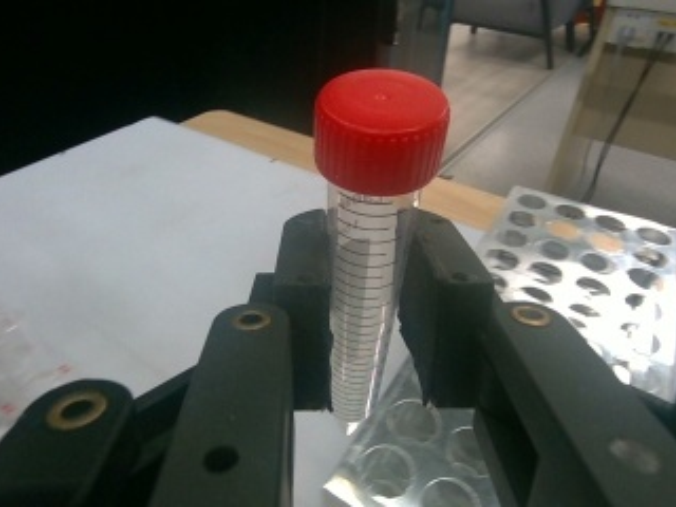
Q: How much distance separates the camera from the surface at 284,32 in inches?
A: Depth: 50.5 inches.
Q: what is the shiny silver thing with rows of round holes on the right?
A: it looks like a metal rack for holding tubes.
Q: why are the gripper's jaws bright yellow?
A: they aren't yellow, the gripper's jaws are black.
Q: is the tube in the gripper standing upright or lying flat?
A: upright
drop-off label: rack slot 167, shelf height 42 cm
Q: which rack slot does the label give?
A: slot 167
